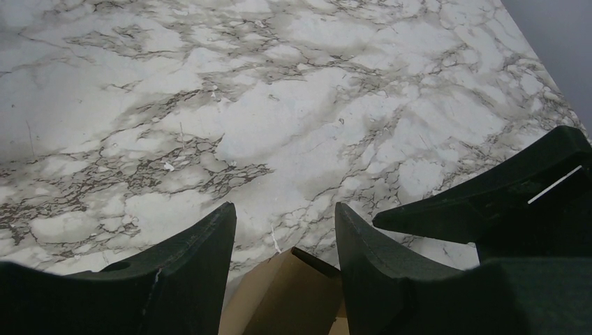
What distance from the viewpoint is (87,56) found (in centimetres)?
27.0

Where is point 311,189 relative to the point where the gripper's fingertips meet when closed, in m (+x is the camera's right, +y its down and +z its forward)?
(0.019, -0.001, 0.144)

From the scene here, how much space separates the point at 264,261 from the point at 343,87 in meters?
0.219

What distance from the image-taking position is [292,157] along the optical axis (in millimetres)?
300

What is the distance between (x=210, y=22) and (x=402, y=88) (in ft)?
0.805

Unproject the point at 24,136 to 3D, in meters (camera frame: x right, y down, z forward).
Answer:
(-0.211, -0.027, 0.230)

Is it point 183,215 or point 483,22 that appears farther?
point 483,22

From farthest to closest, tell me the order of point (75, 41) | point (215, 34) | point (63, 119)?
point (215, 34), point (75, 41), point (63, 119)

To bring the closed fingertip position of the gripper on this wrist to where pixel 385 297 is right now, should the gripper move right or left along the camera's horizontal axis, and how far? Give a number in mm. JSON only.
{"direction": "right", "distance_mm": 26}

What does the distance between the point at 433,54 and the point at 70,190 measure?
0.467 metres

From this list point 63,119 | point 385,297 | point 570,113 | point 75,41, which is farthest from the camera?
point 570,113

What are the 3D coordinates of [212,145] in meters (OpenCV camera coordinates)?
(-0.079, -0.023, 0.277)

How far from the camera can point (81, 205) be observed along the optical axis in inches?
8.86

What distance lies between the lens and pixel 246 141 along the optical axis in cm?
29.0

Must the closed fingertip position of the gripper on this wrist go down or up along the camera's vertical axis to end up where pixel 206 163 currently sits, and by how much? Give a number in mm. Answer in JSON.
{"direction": "up", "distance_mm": 25}

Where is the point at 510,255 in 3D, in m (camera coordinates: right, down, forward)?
(0.133, 0.053, 0.187)

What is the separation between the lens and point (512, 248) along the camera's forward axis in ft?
0.612

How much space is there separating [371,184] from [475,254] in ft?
0.461

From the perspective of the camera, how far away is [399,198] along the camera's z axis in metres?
0.323

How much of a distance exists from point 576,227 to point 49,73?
15.08 inches

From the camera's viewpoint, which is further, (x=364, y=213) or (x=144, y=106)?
(x=364, y=213)

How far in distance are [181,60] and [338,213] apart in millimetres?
248

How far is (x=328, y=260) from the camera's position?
272 mm

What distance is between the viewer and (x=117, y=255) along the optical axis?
221mm

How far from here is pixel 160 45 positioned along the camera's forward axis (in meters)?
0.298

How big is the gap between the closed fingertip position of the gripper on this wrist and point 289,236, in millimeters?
126

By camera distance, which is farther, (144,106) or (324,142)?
(324,142)
